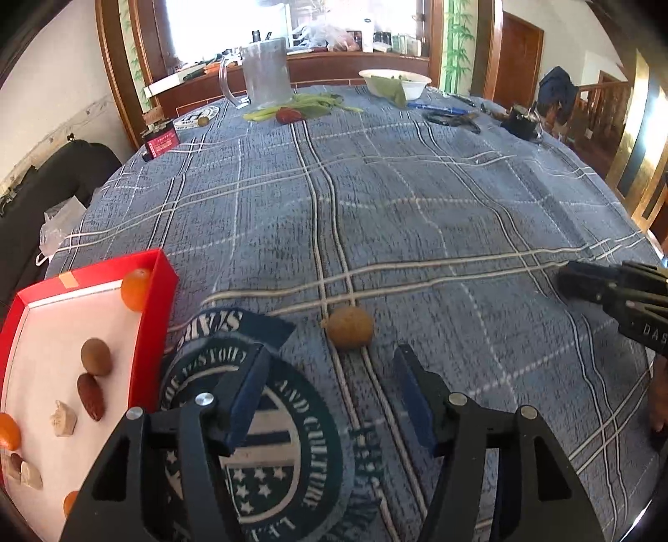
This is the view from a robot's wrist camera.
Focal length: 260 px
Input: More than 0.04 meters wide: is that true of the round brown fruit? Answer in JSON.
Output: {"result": false}
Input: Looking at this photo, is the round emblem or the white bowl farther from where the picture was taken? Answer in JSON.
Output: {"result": "white bowl"}
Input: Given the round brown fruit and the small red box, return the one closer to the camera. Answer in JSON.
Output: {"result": "round brown fruit"}
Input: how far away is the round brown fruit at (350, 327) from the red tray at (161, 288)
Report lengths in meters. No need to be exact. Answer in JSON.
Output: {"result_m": 0.12}
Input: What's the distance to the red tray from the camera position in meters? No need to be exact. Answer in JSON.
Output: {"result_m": 0.13}
